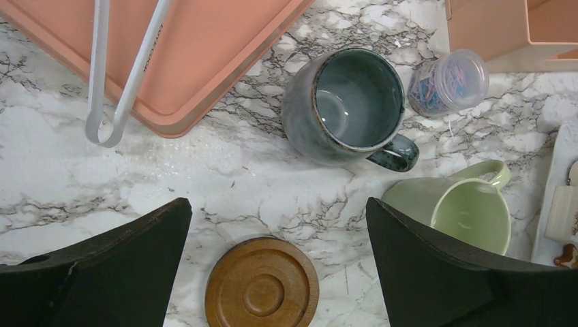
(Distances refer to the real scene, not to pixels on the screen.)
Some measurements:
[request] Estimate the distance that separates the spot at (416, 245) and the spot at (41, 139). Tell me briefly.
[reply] Approximately 290 mm.
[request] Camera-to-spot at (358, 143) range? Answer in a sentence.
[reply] It's roughly 284 mm from the lens.
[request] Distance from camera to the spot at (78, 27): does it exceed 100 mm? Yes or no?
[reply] yes
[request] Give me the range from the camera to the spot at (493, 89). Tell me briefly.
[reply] Looks like 372 mm.
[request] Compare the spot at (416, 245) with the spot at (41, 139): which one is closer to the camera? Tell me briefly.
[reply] The spot at (416, 245).
